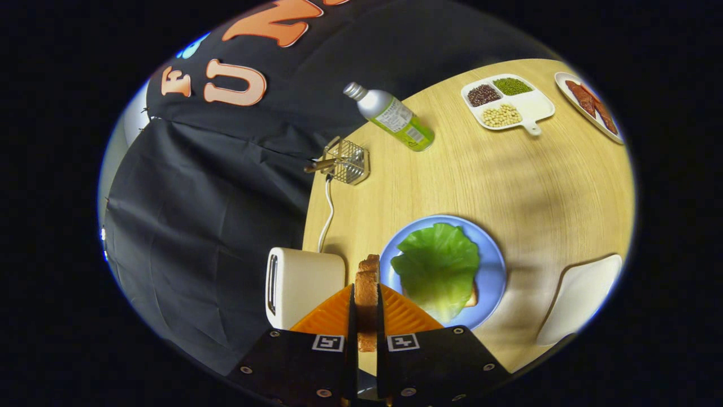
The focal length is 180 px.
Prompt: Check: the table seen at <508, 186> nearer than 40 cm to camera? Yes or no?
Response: yes

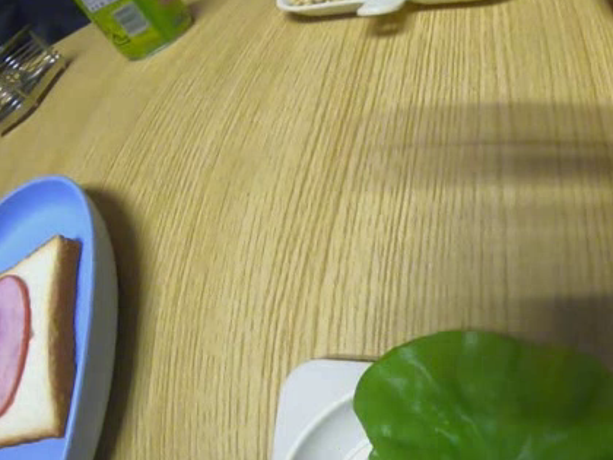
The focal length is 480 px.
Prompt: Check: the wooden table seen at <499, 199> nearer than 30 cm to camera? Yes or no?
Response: yes

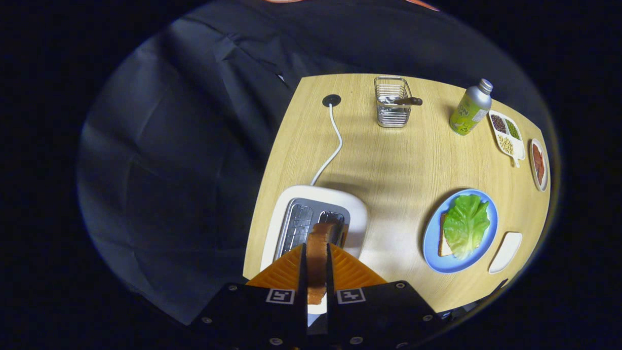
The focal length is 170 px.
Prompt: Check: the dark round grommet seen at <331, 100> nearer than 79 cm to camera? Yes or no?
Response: yes

